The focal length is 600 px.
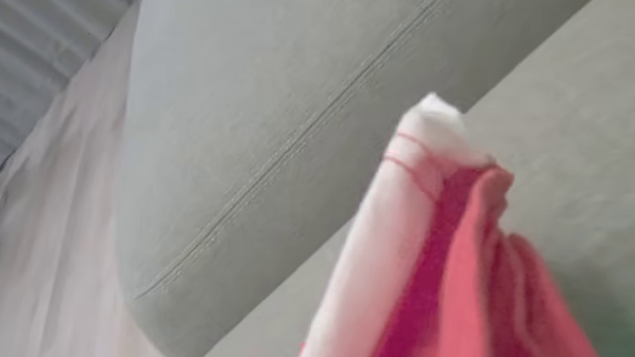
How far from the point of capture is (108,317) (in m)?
1.53

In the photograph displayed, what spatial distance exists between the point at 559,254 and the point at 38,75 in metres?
3.94

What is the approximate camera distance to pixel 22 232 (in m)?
2.71

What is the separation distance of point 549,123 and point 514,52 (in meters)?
0.21

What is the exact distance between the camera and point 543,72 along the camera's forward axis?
0.693ft

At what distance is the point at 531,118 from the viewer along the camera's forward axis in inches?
7.75

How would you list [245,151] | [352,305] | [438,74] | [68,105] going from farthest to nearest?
1. [68,105]
2. [245,151]
3. [438,74]
4. [352,305]

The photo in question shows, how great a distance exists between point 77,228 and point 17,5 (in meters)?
1.89

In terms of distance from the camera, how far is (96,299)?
5.423 ft

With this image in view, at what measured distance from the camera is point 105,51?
3466mm

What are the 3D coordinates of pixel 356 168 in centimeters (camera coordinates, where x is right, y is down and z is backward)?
(2.6, -0.7, -42.3)

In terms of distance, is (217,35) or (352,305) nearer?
(352,305)

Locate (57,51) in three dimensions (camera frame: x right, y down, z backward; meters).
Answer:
(-1.286, -0.606, -3.727)

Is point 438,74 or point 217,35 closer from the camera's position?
point 438,74

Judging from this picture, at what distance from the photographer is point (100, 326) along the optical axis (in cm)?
153.9

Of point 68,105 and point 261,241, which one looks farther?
point 68,105

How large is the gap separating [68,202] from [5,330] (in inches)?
19.37

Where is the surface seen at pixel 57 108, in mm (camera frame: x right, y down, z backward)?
(-1266, -310, -3593)

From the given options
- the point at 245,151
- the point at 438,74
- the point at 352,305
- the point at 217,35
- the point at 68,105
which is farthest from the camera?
the point at 68,105

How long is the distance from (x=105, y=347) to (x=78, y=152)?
1387 millimetres

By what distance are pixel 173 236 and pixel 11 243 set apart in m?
2.50

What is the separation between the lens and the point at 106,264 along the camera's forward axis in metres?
1.74

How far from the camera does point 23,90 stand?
380.5 cm
